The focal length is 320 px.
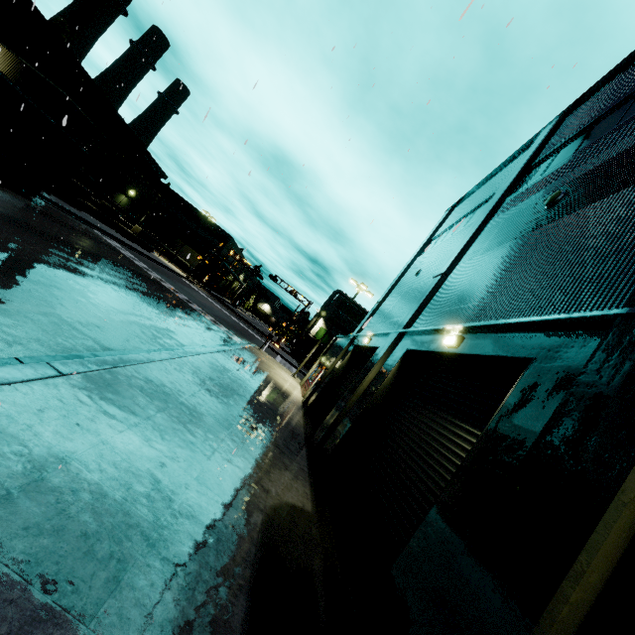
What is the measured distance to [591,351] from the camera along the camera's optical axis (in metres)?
3.66

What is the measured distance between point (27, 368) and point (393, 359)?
329 inches

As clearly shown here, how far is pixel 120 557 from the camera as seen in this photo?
115 inches

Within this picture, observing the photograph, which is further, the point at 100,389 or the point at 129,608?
the point at 100,389

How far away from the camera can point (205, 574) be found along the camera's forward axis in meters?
3.40

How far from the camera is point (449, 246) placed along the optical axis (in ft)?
44.6

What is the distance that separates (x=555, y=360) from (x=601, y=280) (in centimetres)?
136

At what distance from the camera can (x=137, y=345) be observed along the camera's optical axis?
8906mm

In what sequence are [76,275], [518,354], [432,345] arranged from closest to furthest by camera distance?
1. [518,354]
2. [432,345]
3. [76,275]

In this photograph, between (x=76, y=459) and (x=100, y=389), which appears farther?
(x=100, y=389)

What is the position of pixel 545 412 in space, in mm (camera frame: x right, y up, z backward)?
(2617, -1089, -3648)

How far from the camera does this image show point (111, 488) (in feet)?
11.7

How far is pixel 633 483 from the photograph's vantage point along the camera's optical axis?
7.61 ft

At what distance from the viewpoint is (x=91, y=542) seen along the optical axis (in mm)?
2871

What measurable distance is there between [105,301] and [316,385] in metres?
11.1

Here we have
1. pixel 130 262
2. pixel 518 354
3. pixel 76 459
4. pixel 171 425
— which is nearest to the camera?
pixel 76 459

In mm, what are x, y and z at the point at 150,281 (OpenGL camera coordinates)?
(-11206, 2427, -21281)

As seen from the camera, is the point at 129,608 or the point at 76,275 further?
the point at 76,275

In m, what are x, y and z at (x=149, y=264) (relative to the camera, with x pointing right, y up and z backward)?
(-16.10, 5.08, -30.39)

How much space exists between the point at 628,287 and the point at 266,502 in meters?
6.17

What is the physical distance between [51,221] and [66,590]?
748 inches

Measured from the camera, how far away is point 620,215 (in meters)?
4.90

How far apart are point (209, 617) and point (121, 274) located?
673 inches
